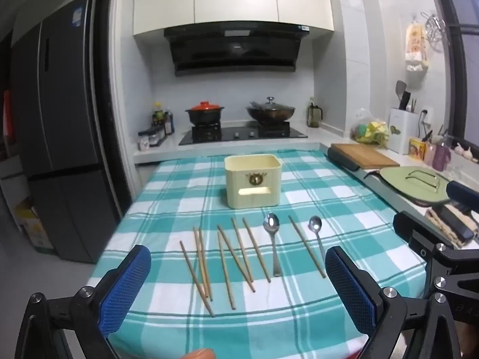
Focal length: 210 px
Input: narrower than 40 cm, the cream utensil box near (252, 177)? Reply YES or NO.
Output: YES
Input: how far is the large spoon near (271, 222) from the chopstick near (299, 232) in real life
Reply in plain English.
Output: The actual distance between the chopstick near (299, 232) and the large spoon near (271, 222) is close to 7.6 cm.
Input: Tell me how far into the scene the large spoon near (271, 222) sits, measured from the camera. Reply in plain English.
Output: From the lens, the large spoon near (271, 222) is about 51.9 cm away.
